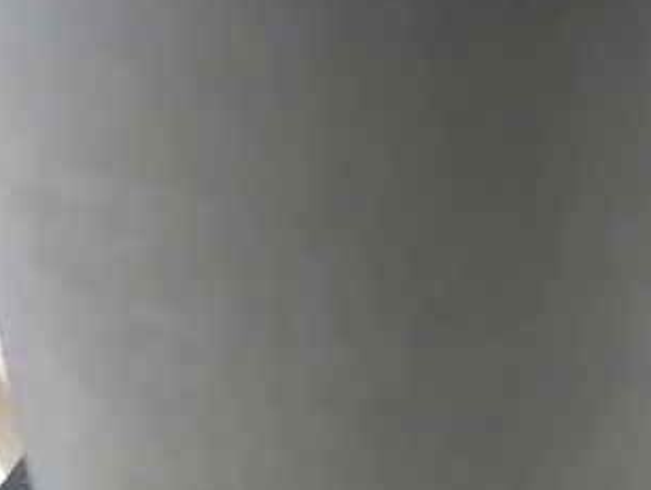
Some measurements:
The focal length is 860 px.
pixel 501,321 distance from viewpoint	1.9 inches
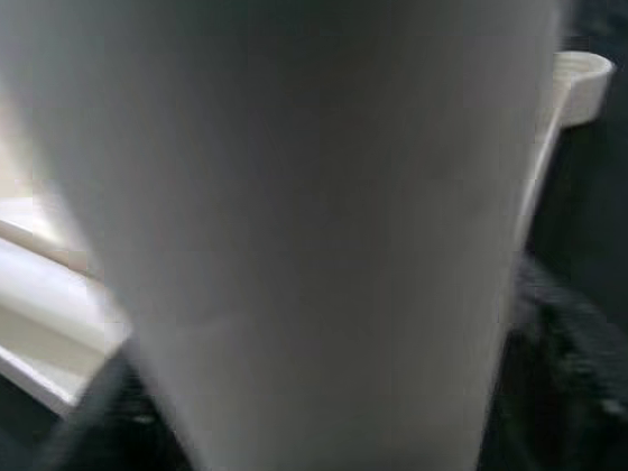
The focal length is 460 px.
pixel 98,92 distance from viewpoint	1.6 inches
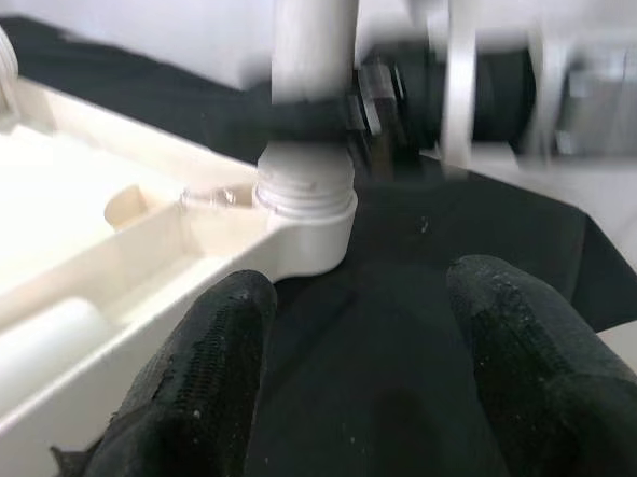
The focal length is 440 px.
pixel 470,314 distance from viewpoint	3.4 inches
